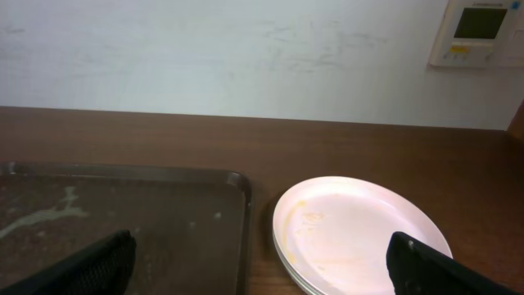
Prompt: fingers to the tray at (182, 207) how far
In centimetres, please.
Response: approx. 27.5 centimetres

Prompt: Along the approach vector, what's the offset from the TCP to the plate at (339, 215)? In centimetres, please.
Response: approx. 20.0 centimetres

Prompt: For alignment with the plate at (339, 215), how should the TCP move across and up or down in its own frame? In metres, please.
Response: 0.100 metres right, 0.150 metres down

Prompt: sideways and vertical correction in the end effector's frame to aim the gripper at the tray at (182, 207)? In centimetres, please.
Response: 10.2 centimetres left, 14.6 centimetres down

